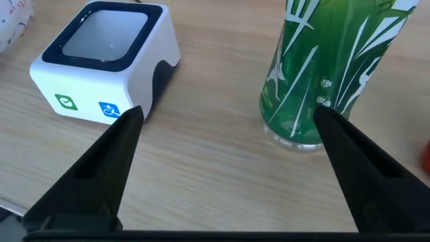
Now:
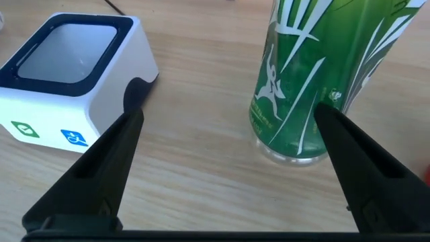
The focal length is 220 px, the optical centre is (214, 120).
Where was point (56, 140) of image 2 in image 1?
[92, 113]
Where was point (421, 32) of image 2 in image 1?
[427, 28]
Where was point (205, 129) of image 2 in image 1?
[223, 109]
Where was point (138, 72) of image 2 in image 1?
[164, 55]
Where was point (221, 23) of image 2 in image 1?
[236, 16]
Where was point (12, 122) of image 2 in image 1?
[55, 95]
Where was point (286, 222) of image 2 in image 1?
[295, 187]
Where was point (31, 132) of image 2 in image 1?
[71, 104]
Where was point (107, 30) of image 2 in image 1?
[139, 17]
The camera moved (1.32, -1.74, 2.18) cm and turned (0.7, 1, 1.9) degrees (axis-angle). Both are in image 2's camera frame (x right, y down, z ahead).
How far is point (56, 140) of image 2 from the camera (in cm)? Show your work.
Match in image 1: (92, 113)
Lens distortion: small
With the camera's turn undone = (92, 113) rotated by (-0.7, -1, -1.9) degrees = (87, 120)
Shift in x = 87 - 56 = 31 px
Pixels from centre = 87 - 214 = -127 px
Depth = (focal length * move right - pixels from centre * move ahead) / shift = (220 * 1.32 - (-127) * 2.18) / 31 = (290.4 - (-276.86)) / 31 = 567.26 / 31 = 18.3 cm
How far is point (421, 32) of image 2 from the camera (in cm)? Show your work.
Match in image 1: (427, 28)
Lens distortion: small
With the camera's turn undone = (427, 28) rotated by (-0.7, -1, -1.9) degrees = (416, 26)
Shift in y = 26 - 32 = -6 px, too small to triangulate
Depth by eye ~ 27.4 cm
